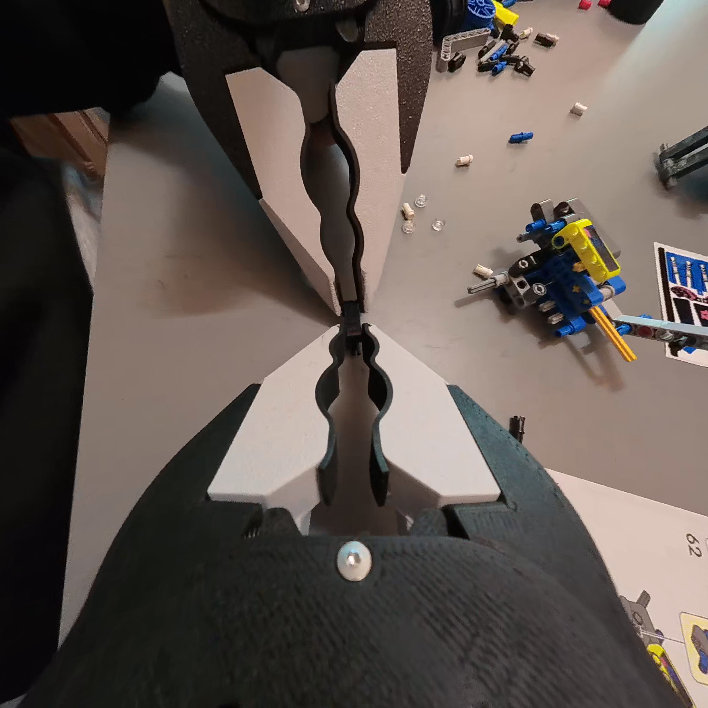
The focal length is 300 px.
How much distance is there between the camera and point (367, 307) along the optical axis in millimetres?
156

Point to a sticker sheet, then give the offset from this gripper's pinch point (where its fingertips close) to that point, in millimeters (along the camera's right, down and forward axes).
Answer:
(686, 298), offset (211, -21, 36)

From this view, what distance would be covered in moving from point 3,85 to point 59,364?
0.530 feet

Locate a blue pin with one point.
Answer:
[521, 136]

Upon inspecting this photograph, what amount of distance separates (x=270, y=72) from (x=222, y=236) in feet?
0.284

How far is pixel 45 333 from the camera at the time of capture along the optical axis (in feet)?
0.510

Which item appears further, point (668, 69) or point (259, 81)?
point (668, 69)

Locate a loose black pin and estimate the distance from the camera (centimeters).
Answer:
(518, 423), 15.1 centimeters

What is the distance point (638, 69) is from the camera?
0.868ft

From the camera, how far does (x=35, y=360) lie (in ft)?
0.491

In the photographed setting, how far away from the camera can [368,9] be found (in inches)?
4.16

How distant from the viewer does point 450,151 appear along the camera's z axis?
0.214 metres

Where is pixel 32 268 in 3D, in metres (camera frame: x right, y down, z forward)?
(-0.178, -0.048, 0.165)

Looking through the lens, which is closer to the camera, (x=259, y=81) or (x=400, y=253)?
(x=259, y=81)

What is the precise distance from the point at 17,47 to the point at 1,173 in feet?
0.222

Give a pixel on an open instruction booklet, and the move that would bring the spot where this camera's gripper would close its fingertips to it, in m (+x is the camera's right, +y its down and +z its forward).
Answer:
(651, 555), offset (0.136, 0.106, -0.017)

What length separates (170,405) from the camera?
144 mm

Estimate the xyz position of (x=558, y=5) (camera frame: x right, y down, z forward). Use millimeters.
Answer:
(198, -338, 288)

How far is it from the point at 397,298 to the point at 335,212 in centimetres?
7.0

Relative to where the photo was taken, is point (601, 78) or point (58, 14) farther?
point (601, 78)

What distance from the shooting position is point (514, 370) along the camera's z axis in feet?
0.540
